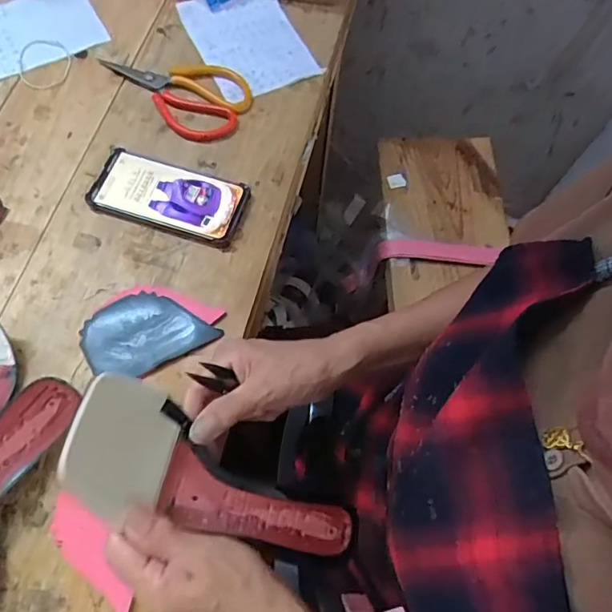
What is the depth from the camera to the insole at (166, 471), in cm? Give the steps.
Edges: (88, 387), (345, 551)
True span across the view ≈ 21.7 cm
Apparent span = sqrt((345 - 88)^2 + (551 - 387)^2) = 305 px
Focal length ≈ 510 px
Distance = focal length * true span / apparent span = 510 * 21.7 / 305 = 36.3 cm
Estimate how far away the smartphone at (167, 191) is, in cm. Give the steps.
Edges: (98, 176), (241, 219)
True span across the view ≈ 16.3 cm
Apparent span = sqrt((241 - 98)^2 + (219 - 176)^2) = 149 px
Distance = focal length * true span / apparent span = 510 * 16.3 / 149 = 55.8 cm
